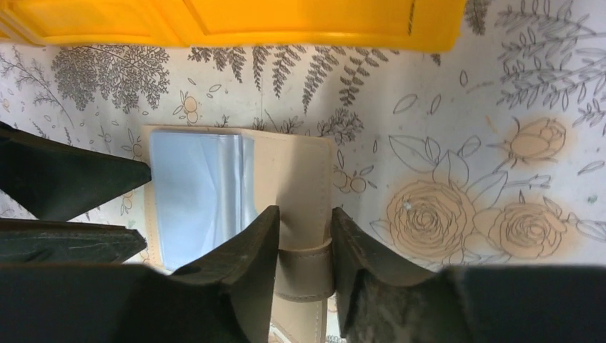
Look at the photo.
If this photo were printed on thin paper and viewed from the back against a light, which side would the yellow bin at [398, 24] be on, left or right?
left
Which half of the photo could be discarded by mistake without losing the part of the yellow bin at [398, 24], left or right?
left
